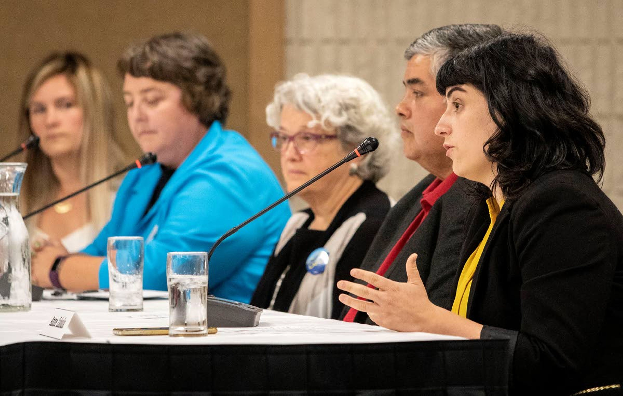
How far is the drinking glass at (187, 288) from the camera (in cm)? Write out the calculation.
Edge pixels: (186, 251), (186, 336)
Actual size ≈ 15.3 cm
Apparent size = 336 - 251 = 85 px
Focal length ≈ 3300 px
Depth = focal length * actual size / apparent size = 3300 * 15.3 / 85 = 594.0 cm
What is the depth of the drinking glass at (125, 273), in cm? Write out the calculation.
Edge pixels: (125, 236), (125, 311)
Actual size ≈ 14.7 cm
Apparent size = 311 - 236 = 75 px
Depth = focal length * actual size / apparent size = 3300 * 14.7 / 75 = 646.8 cm
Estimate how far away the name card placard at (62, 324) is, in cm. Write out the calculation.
Edge pixels: (44, 326), (90, 337)
Actual size ≈ 8.5 cm
Apparent size = sqrt((90 - 44)^2 + (337 - 326)^2) = 47 px
Depth = focal length * actual size / apparent size = 3300 * 8.5 / 47 = 596.8 cm
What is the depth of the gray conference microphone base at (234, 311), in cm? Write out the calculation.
Edge pixels: (206, 310), (261, 312)
Actual size ≈ 10.2 cm
Apparent size = sqrt((261 - 206)^2 + (312 - 310)^2) = 55 px
Depth = focal length * actual size / apparent size = 3300 * 10.2 / 55 = 612.0 cm
